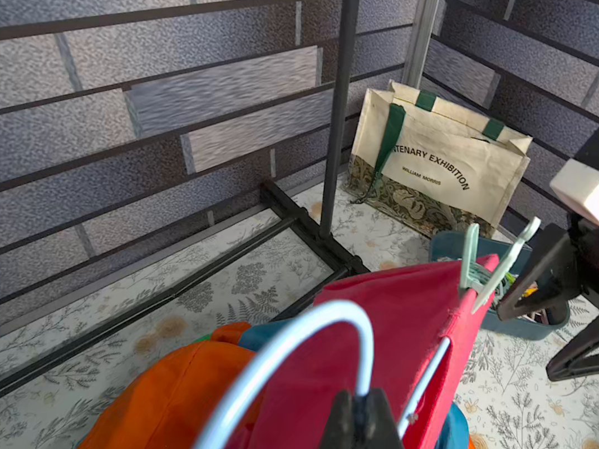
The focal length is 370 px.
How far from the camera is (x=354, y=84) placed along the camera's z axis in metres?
0.84

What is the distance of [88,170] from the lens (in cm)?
60.5

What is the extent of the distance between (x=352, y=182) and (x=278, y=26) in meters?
0.35

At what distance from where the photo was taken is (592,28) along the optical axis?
21.92 inches

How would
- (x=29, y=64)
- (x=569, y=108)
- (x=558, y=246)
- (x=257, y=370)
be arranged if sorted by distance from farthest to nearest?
(x=569, y=108)
(x=29, y=64)
(x=558, y=246)
(x=257, y=370)

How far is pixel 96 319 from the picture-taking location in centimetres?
65.2

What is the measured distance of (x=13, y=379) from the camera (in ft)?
1.85

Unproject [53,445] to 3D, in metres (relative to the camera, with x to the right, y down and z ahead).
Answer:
(-0.299, 0.254, 0.539)

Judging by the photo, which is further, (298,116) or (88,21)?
(298,116)

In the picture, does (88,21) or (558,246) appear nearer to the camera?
(558,246)

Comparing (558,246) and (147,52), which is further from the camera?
(147,52)

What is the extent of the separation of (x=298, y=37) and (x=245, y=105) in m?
0.15

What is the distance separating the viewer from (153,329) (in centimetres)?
64.3

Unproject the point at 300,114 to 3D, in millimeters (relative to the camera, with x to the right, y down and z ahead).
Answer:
(6, -221, 796)

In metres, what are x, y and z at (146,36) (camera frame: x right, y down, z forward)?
(-0.209, -0.246, 0.539)

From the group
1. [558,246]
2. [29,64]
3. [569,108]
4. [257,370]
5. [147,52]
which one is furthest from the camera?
[569,108]

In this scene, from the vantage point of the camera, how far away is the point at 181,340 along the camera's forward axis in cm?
62.9

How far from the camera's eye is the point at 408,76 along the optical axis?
90.3cm

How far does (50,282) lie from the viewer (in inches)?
26.70

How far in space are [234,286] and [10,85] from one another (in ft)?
1.31

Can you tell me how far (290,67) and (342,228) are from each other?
32.1 cm

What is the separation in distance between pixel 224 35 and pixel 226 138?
0.18m

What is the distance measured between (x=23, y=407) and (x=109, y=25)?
1.573 ft
